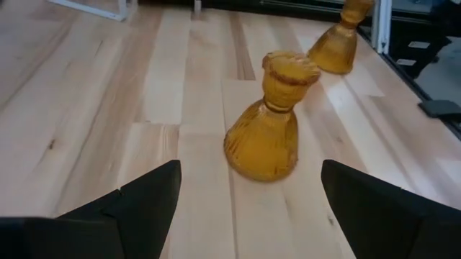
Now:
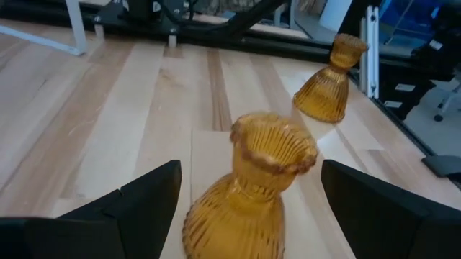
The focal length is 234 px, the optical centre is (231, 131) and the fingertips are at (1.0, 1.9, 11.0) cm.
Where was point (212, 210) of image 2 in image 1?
[244, 127]
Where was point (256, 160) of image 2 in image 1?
[279, 75]
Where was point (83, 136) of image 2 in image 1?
[140, 82]
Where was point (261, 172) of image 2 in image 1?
[282, 84]
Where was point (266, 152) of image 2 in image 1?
[286, 73]
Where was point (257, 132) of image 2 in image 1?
[280, 63]
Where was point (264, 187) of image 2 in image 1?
[283, 99]
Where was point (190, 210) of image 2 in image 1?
[227, 132]
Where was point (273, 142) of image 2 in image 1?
[291, 69]
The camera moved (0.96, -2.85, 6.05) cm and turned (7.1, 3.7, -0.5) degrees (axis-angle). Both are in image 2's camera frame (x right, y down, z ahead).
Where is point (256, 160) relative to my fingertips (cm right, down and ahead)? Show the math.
Match in image 1: (279, 75)
Lens distortion: small
Corrected for the turn = (279, 75) rotated by (-7.1, -3.7, 0.5) degrees = (263, 106)
Disparity in y = 106 − 160 = -54 px
Pixels from centre = 106 − 131 = -25 px
Depth = (focal length × move down − pixels from centre × move ahead) / disparity = (234 × (-2.85) − (-25) × 6.05) / (-54) = (-666.9 − (-151.25)) / (-54) = -515.65 / (-54) = 9.5 cm
Right of the camera = (x − centre x) × depth / focal length = (256 − 231) × 9.5 / 234 = 1.0 cm
Down from the camera = (y − centre y) × depth / focal length = (160 − 131) × 9.5 / 234 = 1.2 cm
Offset = (right, down, depth) − fingertips = (1.0, 1.2, 9.5) − (1.0, 1.9, 11.0) = (0.0, -0.7, -1.5) cm
Between the fingers? maybe
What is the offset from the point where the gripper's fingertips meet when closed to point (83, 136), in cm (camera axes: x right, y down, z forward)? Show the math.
Match in image 1: (140, 82)
Lens distortion: small
Corrected for the turn = (140, 82) rotated by (-7.1, -3.7, 0.5) degrees = (124, 110)
Disparity in x = 124 − 83 = 41 px
Pixels from centre = 124 − 231 = -107 px
Depth = (focal length × move right − pixels from centre × move ahead) / disparity = (234 × 0.96 − (-107) × 6.05) / 41 = (224.64 − (-647.35)) / 41 = 871.99 / 41 = 21.3 cm
Right of the camera ≈ -13.7 cm
Down from the camera ≈ 0.5 cm
Offset = (right, down, depth) − fingertips = (-13.7, 0.5, 21.3) − (1.0, 1.9, 11.0) = (-14.7, -1.4, 10.3) cm
Between the fingers? no
